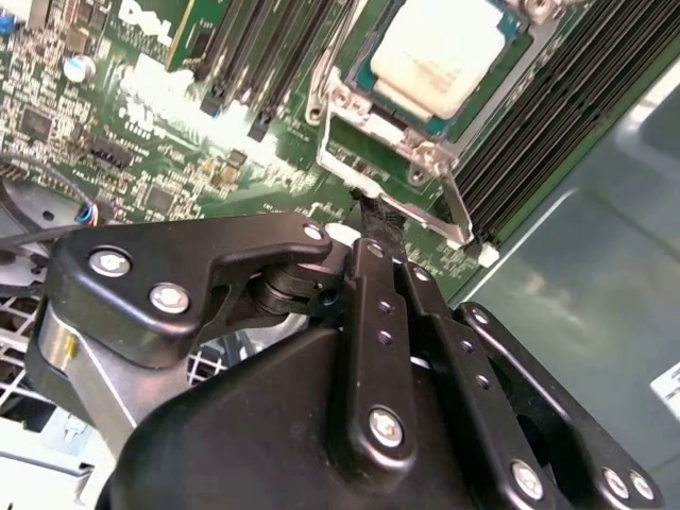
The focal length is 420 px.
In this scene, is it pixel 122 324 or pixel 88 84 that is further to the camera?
pixel 88 84

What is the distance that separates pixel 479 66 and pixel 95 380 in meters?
0.170

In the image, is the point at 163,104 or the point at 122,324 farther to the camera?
the point at 163,104

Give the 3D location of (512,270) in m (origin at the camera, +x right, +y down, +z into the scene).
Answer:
(0.088, 0.009, 0.212)

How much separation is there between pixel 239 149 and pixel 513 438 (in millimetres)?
162

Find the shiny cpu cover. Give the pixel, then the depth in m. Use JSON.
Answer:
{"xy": [438, 53], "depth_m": 0.165}

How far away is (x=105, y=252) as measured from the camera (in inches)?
2.81

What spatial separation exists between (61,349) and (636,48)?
0.224m

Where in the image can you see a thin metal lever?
(457,213)

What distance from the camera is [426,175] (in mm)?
201

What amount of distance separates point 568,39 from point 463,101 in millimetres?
48

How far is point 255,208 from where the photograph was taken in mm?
208

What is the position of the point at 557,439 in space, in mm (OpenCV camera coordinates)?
(49, 42, 93)

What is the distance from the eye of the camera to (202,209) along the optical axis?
207 millimetres

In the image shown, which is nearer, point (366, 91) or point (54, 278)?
point (54, 278)

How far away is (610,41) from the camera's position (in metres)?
0.172

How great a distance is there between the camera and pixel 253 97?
17.4cm

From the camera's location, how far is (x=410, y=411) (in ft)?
0.220

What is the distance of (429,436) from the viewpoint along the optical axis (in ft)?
0.243
